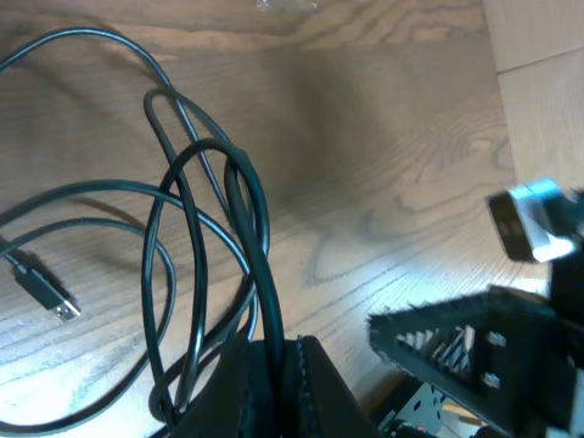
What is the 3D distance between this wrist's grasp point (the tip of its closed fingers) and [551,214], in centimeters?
17.2

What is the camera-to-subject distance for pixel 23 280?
0.224 metres

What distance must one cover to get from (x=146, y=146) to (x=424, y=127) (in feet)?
1.303

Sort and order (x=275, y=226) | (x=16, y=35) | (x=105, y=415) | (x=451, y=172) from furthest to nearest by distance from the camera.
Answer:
(x=451, y=172), (x=275, y=226), (x=105, y=415), (x=16, y=35)

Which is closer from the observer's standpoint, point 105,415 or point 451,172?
point 105,415

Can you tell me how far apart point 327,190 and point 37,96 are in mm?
262

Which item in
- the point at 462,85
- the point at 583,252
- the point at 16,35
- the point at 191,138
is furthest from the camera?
the point at 462,85

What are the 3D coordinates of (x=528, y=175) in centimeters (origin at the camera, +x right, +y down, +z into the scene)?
(44.5, -8.1, 75.6)

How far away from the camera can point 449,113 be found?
0.599m

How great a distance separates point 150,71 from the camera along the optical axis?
0.929 ft

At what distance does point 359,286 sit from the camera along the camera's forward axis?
0.433 meters

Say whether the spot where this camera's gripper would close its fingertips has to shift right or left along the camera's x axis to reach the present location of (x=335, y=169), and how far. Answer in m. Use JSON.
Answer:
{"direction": "right", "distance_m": 0.049}

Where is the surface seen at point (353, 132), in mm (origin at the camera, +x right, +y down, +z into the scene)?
(68, -96, 441)

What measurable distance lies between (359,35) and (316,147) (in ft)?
0.527

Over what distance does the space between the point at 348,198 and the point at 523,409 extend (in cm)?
26.8

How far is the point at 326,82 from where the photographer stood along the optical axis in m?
0.415

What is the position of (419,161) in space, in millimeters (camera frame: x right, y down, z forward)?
(168, -77, 531)

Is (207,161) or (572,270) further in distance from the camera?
(207,161)

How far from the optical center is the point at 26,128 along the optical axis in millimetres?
228

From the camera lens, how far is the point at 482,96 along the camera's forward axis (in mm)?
687

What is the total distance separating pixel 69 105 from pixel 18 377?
16.7 centimetres

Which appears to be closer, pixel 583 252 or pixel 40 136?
pixel 583 252

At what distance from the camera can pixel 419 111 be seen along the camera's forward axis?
541 mm

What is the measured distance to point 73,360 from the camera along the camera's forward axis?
0.786 ft

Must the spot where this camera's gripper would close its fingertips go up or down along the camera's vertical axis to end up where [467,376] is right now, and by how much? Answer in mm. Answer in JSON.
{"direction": "down", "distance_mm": 49}

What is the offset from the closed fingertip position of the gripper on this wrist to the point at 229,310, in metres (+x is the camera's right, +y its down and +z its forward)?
(-0.047, 0.041, 0.225)

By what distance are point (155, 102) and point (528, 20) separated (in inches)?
27.27
